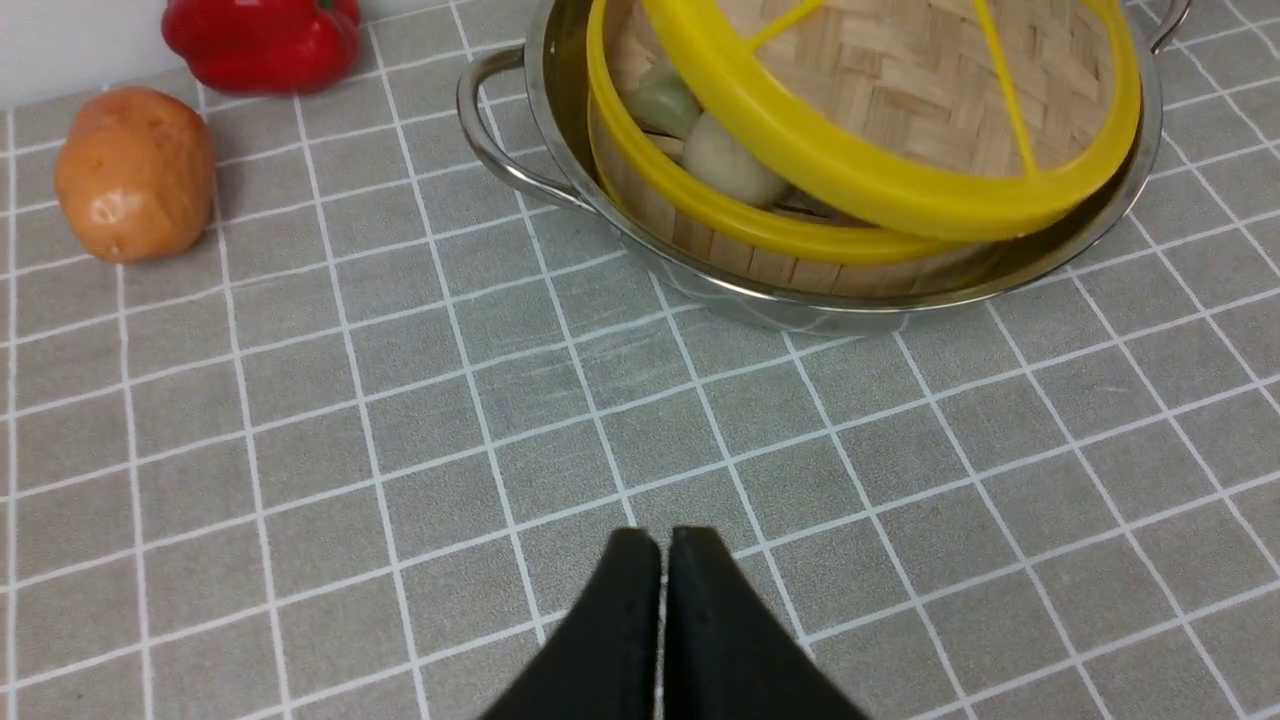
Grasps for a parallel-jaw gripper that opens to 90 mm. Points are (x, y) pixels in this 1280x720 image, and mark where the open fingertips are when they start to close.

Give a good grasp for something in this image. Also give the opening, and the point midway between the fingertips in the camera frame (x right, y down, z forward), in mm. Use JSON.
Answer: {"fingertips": [[45, 193], [241, 180]], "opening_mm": 87, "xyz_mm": [-228, -84, 414]}

